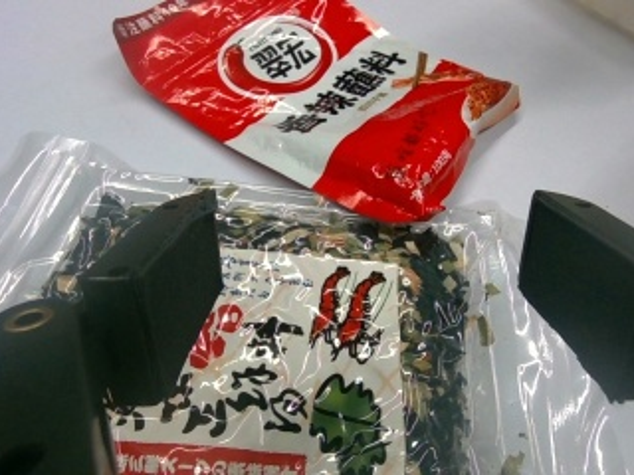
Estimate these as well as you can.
Query: How far into the scene is the red seasoning packet at (321,90), counting from the camera? Roughly is fine. Answer in a sentence.
Result: Along the camera's viewing axis, the red seasoning packet at (321,90) is 27 cm out.
Query: Does the point at (450,396) fall at a range of less than 30 cm from the camera? Reply YES or NO.
Result: YES
Query: Is the point at (526,428) in front of the point at (335,230), as seen from the camera? Reply YES or NO.
Result: YES
Query: The point at (193,54) is how far from the camera? Roughly is fine. Answer in a sentence.
Result: Looking through the camera, the point at (193,54) is about 26 cm away.
Query: What's the camera depth reading for the point at (100,157)? Roughly is fine. Answer in a sentence.
Result: In this image, the depth of the point at (100,157) is roughly 22 cm.
Query: How far does the camera sit from the point at (547,295)? Roughly is fine. Answer in a sentence.
Result: Looking through the camera, the point at (547,295) is about 9 cm away.
